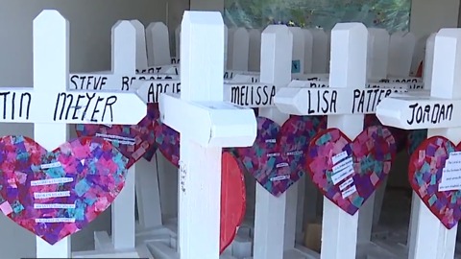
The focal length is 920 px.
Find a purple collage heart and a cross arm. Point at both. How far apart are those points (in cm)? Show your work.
Purple collage heart: pixel (279, 152), depth ~ 275.9 cm
Cross arm: pixel (330, 100), depth ~ 255.5 cm
Difference in the image plane ~ 19.7 cm
Depth difference = 275.9 - 255.5 = 20.4 cm
Distance = sqrt(difference in the image plane**2 + depth difference**2) = sqrt(19.7**2 + 20.4**2) = 28.4 cm
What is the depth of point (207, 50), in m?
2.135
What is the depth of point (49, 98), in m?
2.187
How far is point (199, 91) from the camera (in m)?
2.145
